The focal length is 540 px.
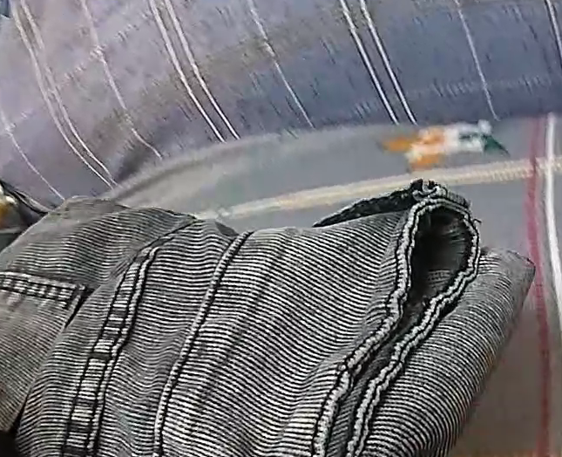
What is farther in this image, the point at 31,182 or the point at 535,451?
the point at 31,182

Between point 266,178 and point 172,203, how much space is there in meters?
0.086

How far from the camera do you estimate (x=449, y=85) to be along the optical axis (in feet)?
1.301

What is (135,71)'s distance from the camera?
0.466 metres

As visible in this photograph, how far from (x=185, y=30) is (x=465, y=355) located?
397 millimetres

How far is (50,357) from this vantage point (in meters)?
0.172

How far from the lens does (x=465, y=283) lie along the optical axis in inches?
5.10

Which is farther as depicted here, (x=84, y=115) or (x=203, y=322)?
(x=84, y=115)

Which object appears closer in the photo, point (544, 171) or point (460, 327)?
point (460, 327)

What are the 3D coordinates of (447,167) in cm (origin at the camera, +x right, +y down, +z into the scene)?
(11.0, -4.3, 34.7)

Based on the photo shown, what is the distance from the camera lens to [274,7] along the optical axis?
40.4 centimetres

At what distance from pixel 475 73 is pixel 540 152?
0.093 meters

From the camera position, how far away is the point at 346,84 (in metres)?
0.423

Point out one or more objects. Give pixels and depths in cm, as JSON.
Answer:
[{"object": "pants", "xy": [213, 335], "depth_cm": 14.8}]

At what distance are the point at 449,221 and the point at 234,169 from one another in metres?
0.323

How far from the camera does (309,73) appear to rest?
1.397ft

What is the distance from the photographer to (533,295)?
236 millimetres

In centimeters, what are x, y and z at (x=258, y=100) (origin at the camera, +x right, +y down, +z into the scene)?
(-2.0, -11.0, 45.2)
